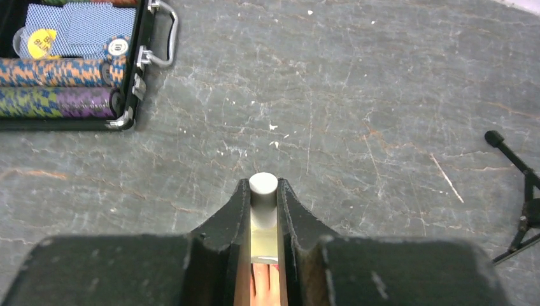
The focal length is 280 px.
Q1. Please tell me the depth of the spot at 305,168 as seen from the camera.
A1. It's about 0.352 m away.

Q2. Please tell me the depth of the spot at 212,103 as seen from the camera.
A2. It's about 0.383 m away.

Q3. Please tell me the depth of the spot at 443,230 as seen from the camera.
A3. It's about 0.326 m away.

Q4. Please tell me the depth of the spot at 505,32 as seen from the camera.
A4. It's about 0.412 m away.

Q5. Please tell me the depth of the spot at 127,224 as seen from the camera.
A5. It's about 0.335 m away.

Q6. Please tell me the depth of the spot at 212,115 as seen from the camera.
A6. It's about 0.377 m away.

